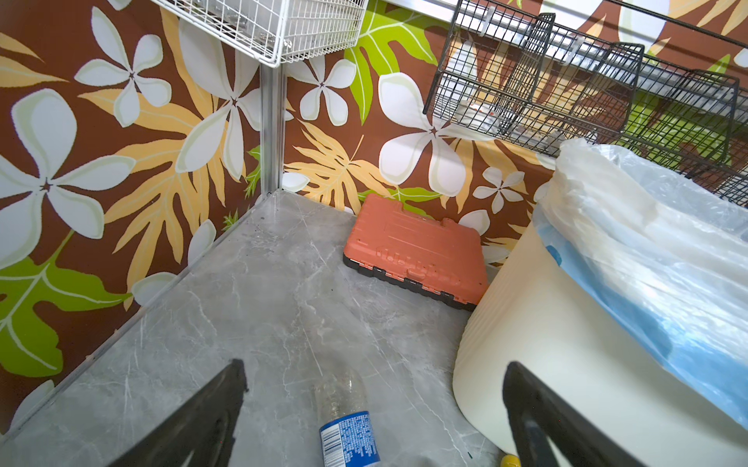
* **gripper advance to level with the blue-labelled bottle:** 3.3 inches
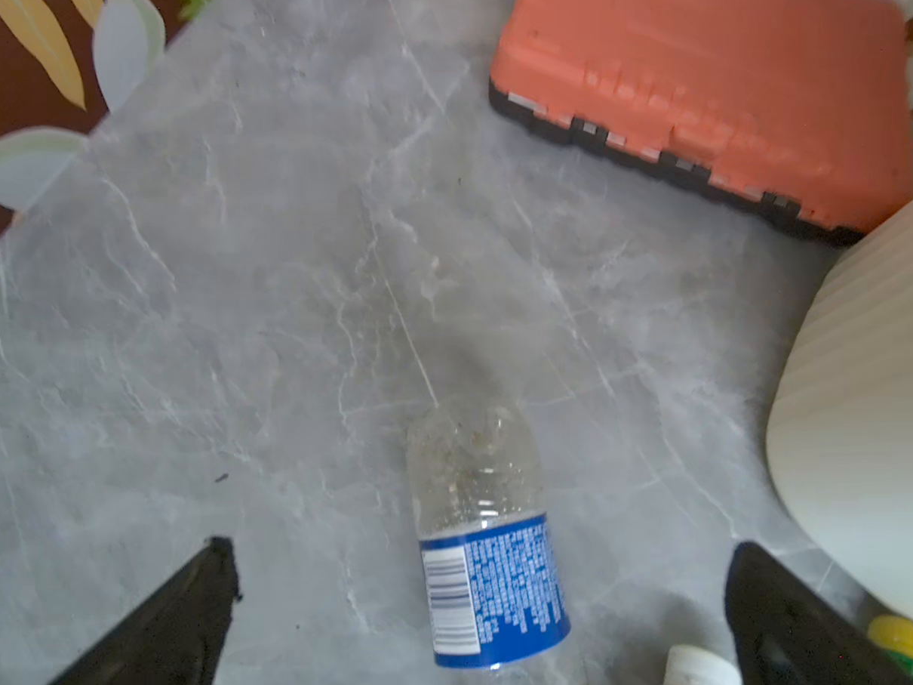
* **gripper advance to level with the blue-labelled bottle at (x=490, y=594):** 2.3 inches
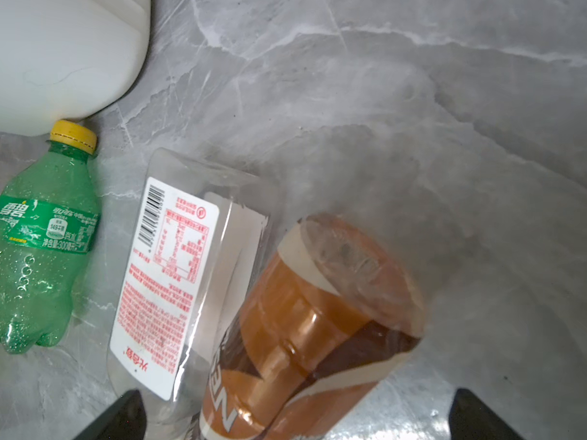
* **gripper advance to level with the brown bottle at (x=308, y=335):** 0.5 inches
